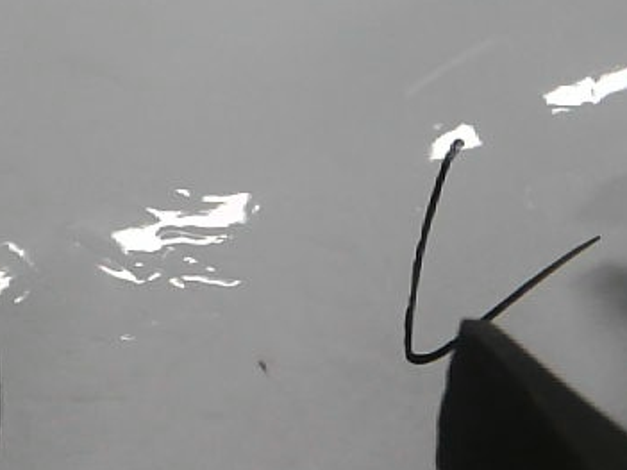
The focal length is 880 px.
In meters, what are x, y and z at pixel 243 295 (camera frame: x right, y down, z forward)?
(-0.019, 0.016, 0.240)

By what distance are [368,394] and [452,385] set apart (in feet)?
0.47

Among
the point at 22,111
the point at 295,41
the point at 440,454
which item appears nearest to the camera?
the point at 440,454

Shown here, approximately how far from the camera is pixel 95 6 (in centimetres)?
22.0

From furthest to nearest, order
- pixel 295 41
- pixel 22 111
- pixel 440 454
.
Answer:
pixel 295 41, pixel 22 111, pixel 440 454

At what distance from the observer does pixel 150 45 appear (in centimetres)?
22.6

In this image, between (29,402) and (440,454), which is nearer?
(440,454)

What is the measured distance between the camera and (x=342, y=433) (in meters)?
0.25

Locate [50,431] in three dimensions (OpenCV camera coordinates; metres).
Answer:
(-0.065, 0.049, 0.222)

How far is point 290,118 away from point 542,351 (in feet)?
0.34

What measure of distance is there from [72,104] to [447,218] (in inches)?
4.48

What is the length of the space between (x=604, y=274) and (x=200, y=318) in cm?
12.9

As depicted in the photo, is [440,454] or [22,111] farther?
[22,111]

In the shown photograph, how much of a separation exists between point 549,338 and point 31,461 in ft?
0.50

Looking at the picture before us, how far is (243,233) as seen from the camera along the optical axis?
0.24m

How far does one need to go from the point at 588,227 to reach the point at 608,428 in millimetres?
197

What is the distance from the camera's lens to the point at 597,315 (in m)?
0.28

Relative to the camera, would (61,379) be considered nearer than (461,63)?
Yes

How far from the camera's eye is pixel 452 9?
0.855ft

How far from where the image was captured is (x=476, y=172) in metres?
0.27

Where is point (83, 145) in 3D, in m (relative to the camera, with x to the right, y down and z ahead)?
(-0.059, -0.023, 0.221)

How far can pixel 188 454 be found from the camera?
0.23 m

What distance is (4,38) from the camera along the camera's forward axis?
21.1cm
